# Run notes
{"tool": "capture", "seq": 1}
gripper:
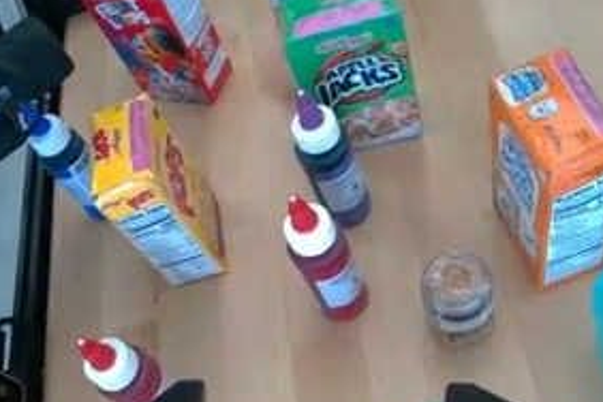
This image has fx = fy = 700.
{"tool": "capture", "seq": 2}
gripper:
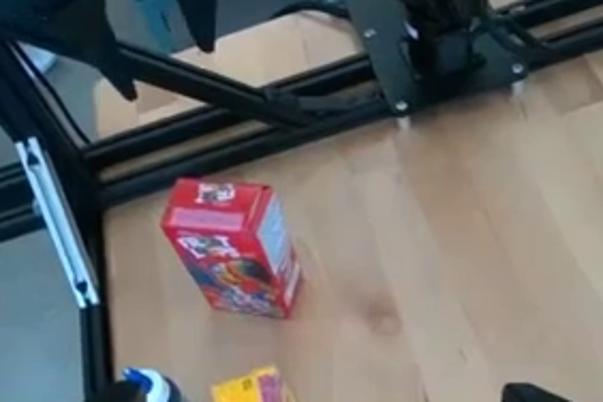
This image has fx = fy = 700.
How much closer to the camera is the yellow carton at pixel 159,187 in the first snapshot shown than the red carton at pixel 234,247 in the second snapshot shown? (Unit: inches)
3.0 in.
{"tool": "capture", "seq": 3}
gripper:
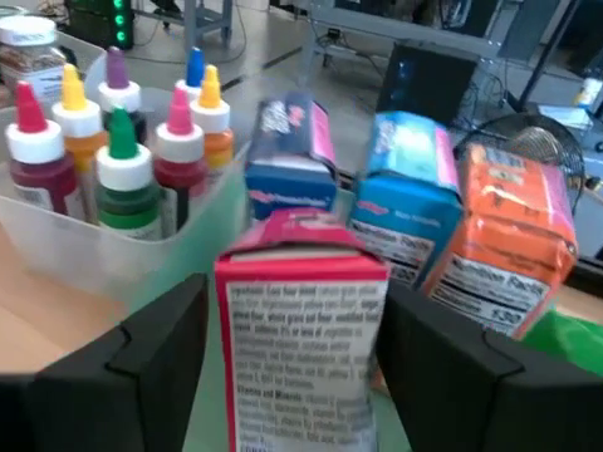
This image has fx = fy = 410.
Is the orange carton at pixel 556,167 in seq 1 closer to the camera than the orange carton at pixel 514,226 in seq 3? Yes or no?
No.
